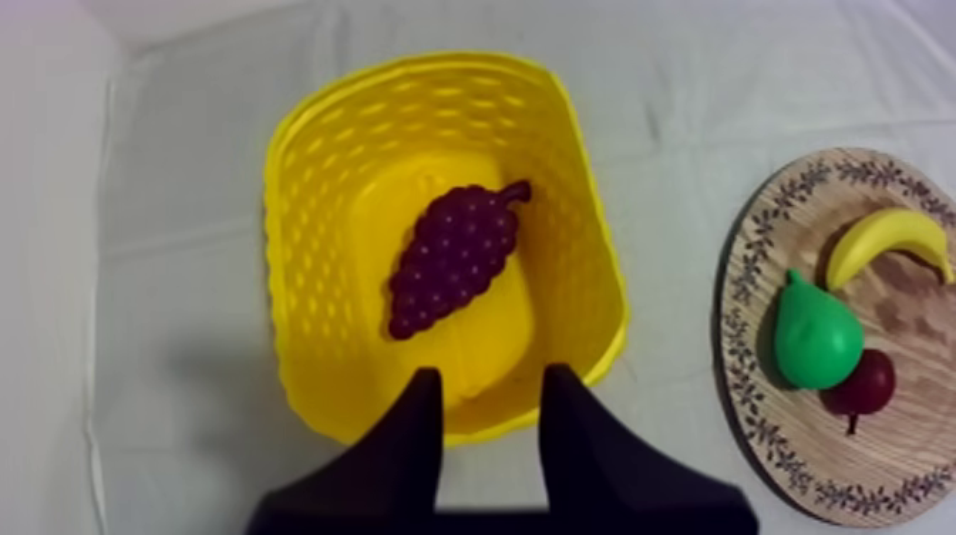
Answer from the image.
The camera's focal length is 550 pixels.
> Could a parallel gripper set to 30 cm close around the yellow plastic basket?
yep
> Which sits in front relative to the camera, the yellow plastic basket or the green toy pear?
the green toy pear
